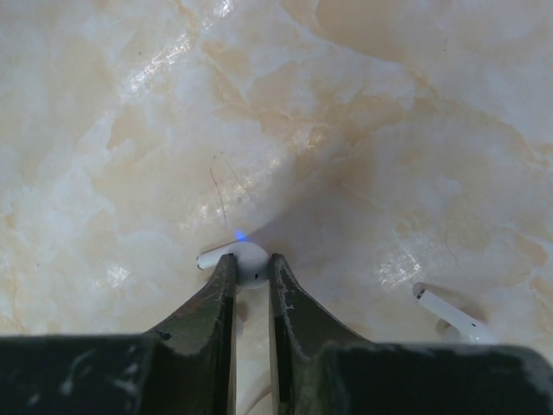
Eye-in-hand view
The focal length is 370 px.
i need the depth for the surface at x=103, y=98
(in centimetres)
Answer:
Approx. 14.8 cm
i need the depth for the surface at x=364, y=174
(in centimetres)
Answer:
Approx. 13.9 cm
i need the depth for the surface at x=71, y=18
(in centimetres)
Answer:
Approx. 14.3 cm
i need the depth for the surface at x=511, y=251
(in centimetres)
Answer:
Approx. 13.7 cm
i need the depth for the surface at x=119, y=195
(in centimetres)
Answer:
Approx. 15.7 cm
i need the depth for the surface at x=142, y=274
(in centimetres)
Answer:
Approx. 16.4 cm
